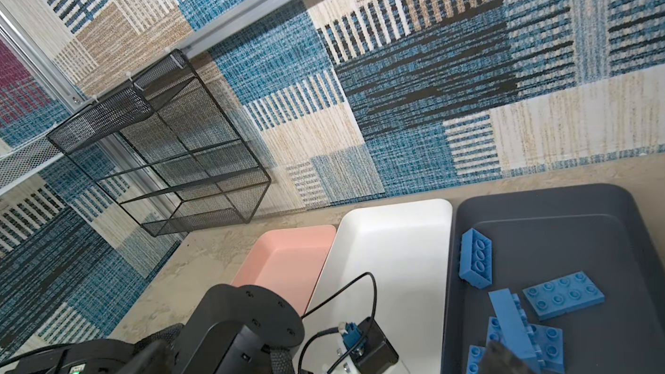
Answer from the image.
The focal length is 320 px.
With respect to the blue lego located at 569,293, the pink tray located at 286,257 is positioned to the left in the frame.
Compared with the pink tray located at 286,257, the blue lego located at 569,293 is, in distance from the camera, closer.
